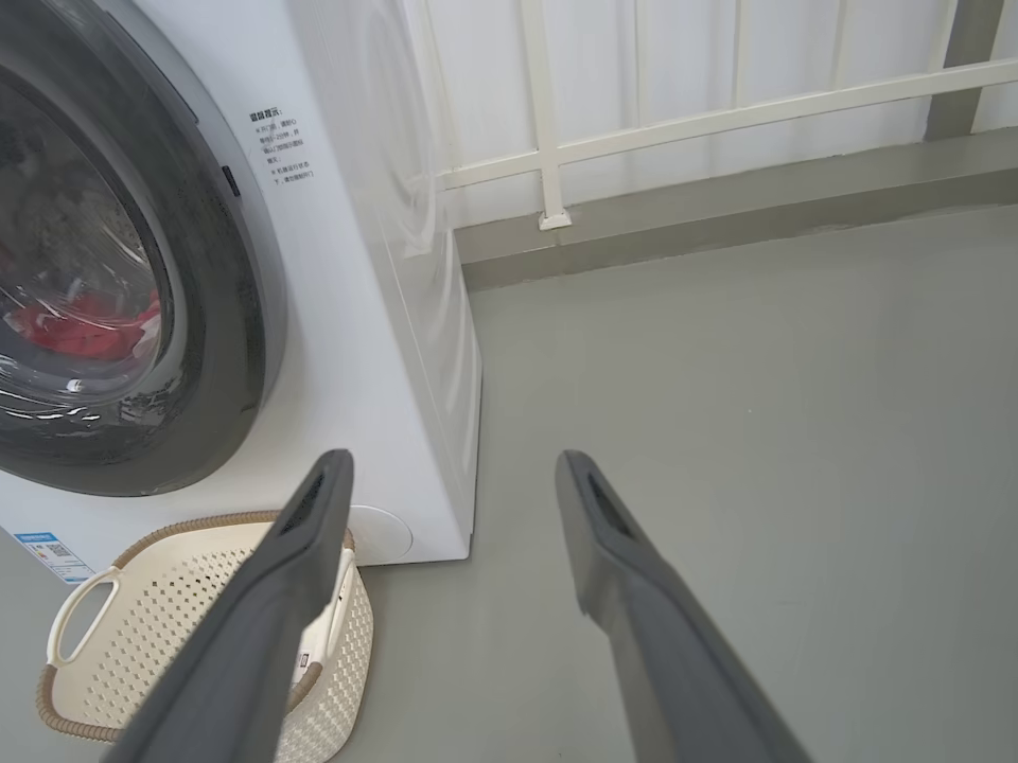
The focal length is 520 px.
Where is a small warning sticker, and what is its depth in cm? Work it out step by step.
Position in the image: (49, 549)
Endpoints: (31, 533), (83, 580)
Apparent size = √((83 - 31)² + (580 - 533)²) = 70 px
Actual size ≈ 10.2 cm
Depth = focal length · actual size / apparent size = 520 · 10.2 / 70 = 75.8 cm
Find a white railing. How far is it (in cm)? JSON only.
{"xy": [553, 155], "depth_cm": 118.4}
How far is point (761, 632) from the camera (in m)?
0.50
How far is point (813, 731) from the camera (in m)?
0.43
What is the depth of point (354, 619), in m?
0.52
